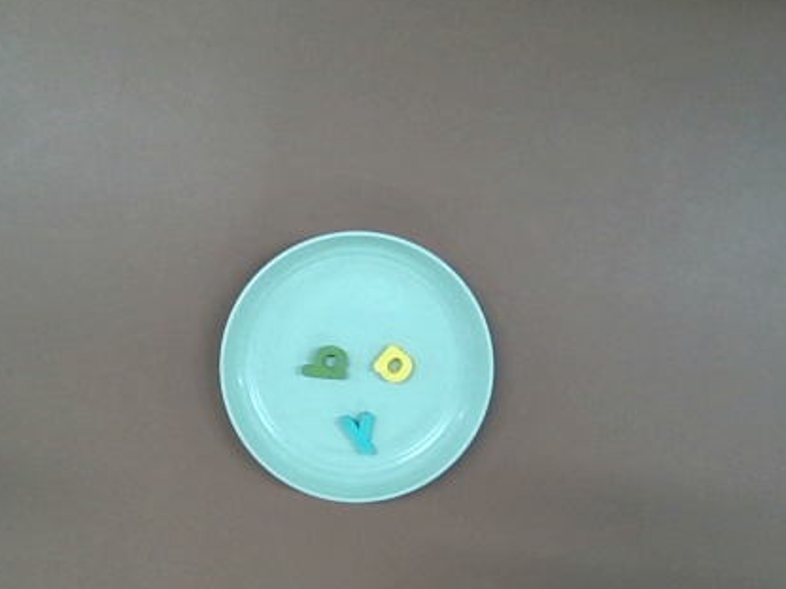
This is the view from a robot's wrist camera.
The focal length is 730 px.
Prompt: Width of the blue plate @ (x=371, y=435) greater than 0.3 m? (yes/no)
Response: no

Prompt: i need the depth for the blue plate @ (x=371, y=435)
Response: It's roughly 55.6 cm from the lens.

